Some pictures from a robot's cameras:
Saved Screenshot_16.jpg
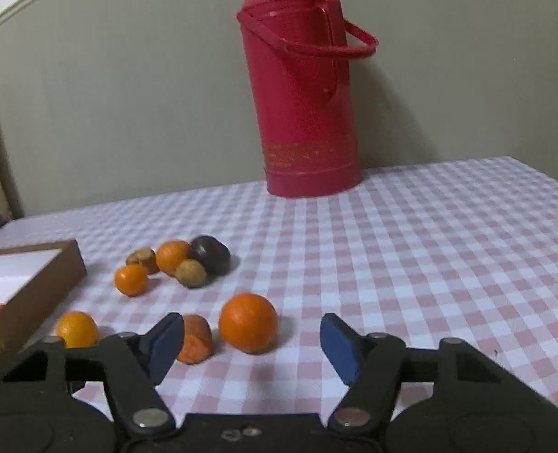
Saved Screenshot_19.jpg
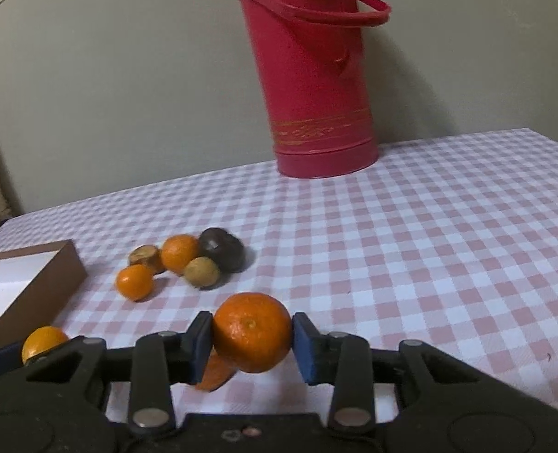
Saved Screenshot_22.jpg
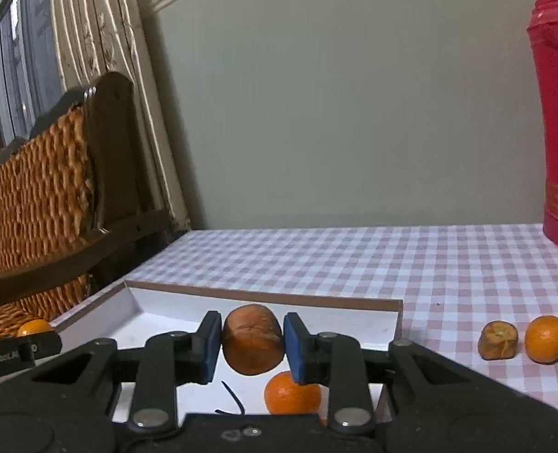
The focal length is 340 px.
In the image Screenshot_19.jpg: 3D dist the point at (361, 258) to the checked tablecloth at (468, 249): 89 mm
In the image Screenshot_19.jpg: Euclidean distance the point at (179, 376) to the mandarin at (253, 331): 36 mm
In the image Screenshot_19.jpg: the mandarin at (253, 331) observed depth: 121 mm
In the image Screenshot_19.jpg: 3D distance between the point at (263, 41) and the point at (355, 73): 121 mm
